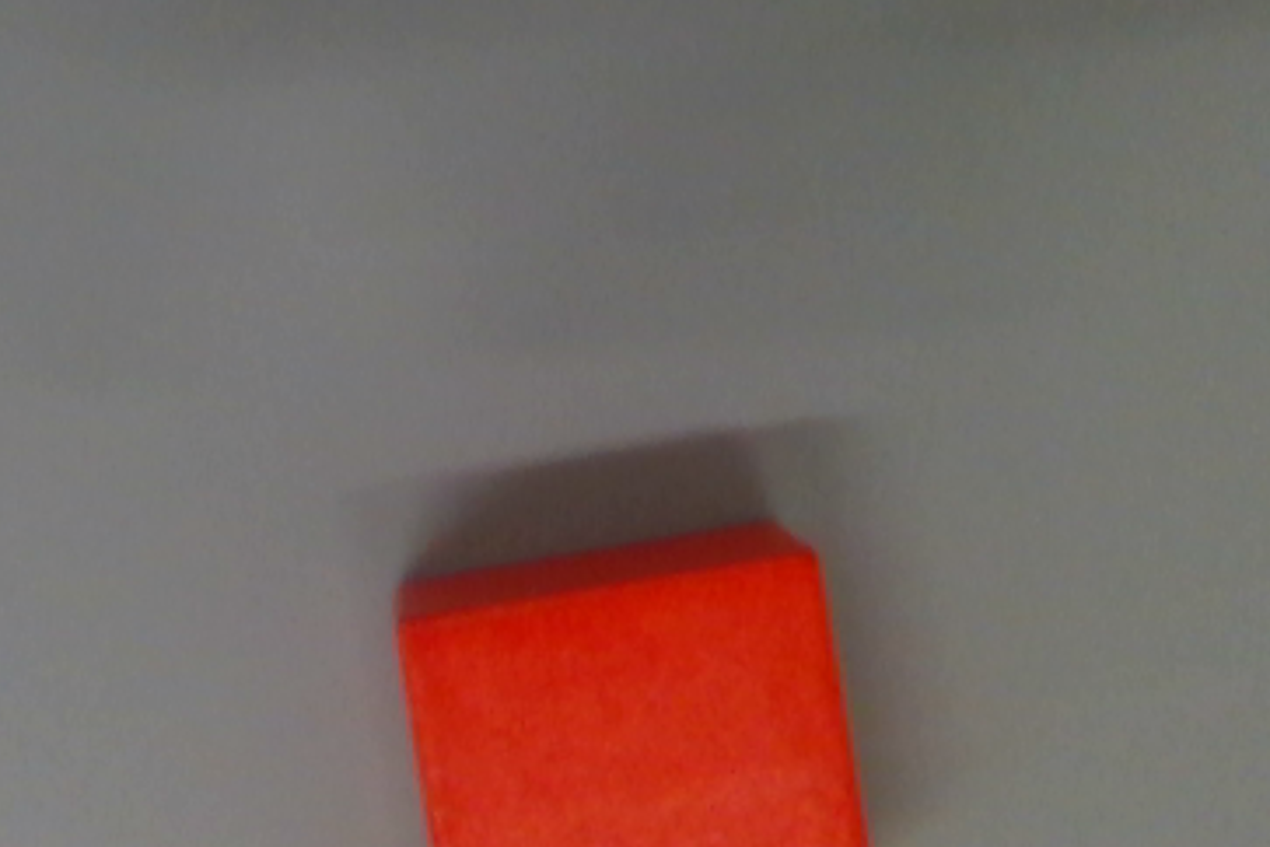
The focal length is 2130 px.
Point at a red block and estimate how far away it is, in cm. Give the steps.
Pixel: (638, 775)
Edges: (424, 813), (851, 740)
Size in the image = √((851 − 424)² + (813 − 740)²) = 433 px
Actual size ≈ 4.6 cm
Depth = focal length × actual size ÷ size in the image = 2130 × 4.6 ÷ 433 = 22.6 cm
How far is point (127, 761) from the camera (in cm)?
24.3
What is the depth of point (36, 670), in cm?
24.3
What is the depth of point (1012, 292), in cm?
24.3
